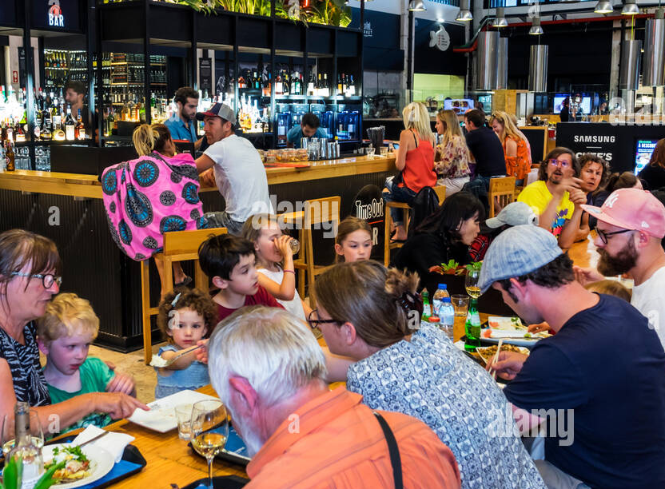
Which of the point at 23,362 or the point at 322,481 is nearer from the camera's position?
the point at 322,481

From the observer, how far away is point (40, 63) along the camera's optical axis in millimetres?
10504

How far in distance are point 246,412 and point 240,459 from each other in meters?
0.60

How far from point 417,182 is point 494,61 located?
14.4 meters

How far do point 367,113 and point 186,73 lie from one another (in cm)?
992

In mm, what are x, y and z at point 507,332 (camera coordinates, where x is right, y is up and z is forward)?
(775, -394, 3479)

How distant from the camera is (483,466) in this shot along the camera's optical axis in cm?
180

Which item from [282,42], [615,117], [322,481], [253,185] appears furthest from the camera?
[615,117]

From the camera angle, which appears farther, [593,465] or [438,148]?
[438,148]

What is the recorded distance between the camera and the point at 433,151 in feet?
25.9

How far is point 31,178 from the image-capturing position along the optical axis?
235 inches

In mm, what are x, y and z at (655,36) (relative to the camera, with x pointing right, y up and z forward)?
(6826, 4413, 16817)

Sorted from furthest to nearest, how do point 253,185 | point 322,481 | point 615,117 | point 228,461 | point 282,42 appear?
point 615,117 > point 282,42 > point 253,185 > point 228,461 > point 322,481

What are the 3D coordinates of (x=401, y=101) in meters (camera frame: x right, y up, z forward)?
(1.87, 3.90, 21.23)

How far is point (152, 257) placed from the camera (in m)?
5.40

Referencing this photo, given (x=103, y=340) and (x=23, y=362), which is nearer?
(x=23, y=362)

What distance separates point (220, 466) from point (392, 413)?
0.72 metres

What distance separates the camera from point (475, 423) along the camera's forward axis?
70.9 inches

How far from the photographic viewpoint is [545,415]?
2.27 metres

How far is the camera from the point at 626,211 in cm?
309

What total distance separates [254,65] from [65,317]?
13368 millimetres

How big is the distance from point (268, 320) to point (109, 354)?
4344 millimetres

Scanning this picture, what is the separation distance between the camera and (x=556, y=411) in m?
2.27
